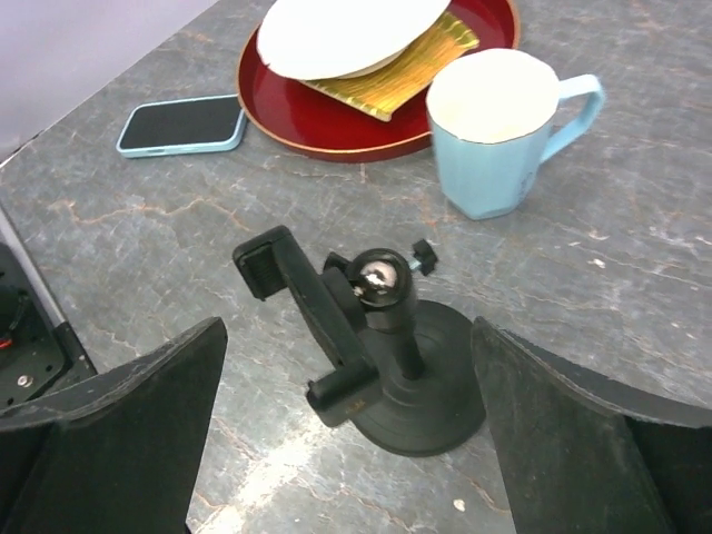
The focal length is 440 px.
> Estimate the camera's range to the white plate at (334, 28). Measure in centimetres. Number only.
45.8
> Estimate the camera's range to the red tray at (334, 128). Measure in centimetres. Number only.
44.2
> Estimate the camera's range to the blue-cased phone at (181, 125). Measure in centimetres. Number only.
48.5
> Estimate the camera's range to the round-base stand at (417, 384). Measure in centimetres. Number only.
29.9
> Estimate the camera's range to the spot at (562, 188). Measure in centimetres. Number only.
36.5
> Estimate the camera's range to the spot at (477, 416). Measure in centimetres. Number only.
28.8
